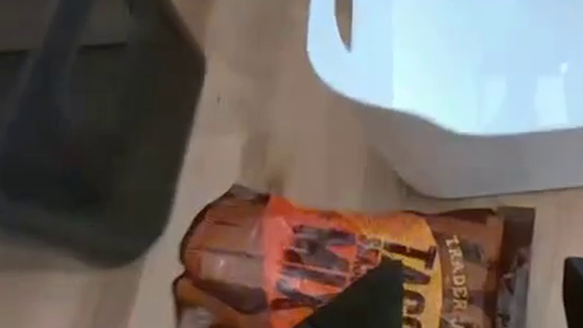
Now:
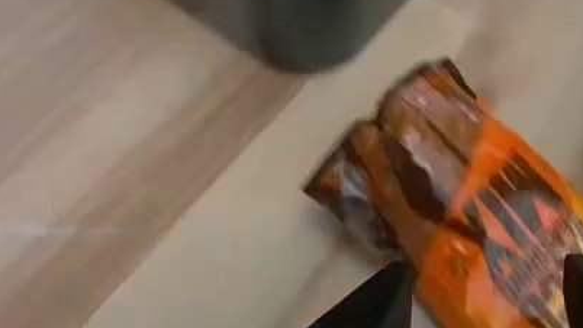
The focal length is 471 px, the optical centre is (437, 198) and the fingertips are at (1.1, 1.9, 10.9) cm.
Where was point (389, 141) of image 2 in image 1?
[198, 282]
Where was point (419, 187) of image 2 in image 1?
[239, 297]
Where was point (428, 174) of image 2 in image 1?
[238, 285]
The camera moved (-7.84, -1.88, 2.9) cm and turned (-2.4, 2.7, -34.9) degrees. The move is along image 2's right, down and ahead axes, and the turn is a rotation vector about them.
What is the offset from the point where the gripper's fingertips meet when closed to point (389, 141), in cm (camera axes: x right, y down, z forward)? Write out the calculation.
In image 1: (198, 282)
Lens distortion: small
Corrected for the turn = (198, 282) rotated by (2.4, -2.7, 34.9) degrees = (171, 103)
Shift in x = 171 - 389 = -218 px
Pixels from centre = 171 - 437 = -266 px
Depth = (focal length * move right - pixels from centre * move ahead) / shift = (471 * (-7.84) - (-266) * 2.9) / (-218) = (-3692.64 - (-771.4)) / (-218) = -2921.24 / (-218) = 13.4 cm
Right of the camera = (x - centre x) * depth / focal length = (389 - 437) * 13.4 / 471 = -1.4 cm
Down from the camera = (y - centre y) * depth / focal length = (141 - 198) * 13.4 / 471 = -1.6 cm
From the fingertips = (right, down, depth) - fingertips = (-1.4, -1.6, 13.4) - (1.1, 1.9, 10.9) = (-2.5, -3.5, 2.5) cm
Is that point where the fingertips would close? no
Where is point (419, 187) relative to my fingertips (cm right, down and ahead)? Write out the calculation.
In image 1: (239, 297)
Lens distortion: small
Corrected for the turn = (239, 297) rotated by (2.4, -2.7, 34.9) degrees = (198, 140)
Shift in x = 198 - 419 = -221 px
Pixels from centre = 198 - 437 = -239 px
Depth = (focal length * move right - pixels from centre * move ahead) / shift = (471 * (-7.84) - (-239) * 2.9) / (-221) = (-3692.64 - (-693.1)) / (-221) = -2999.54 / (-221) = 13.6 cm
Right of the camera = (x - centre x) * depth / focal length = (419 - 437) * 13.6 / 471 = -0.5 cm
Down from the camera = (y - centre y) * depth / focal length = (187 - 198) * 13.6 / 471 = -0.3 cm
From the fingertips = (right, down, depth) - fingertips = (-0.5, -0.3, 13.6) - (1.1, 1.9, 10.9) = (-1.6, -2.2, 2.7) cm
Is that point where the fingertips would close? no
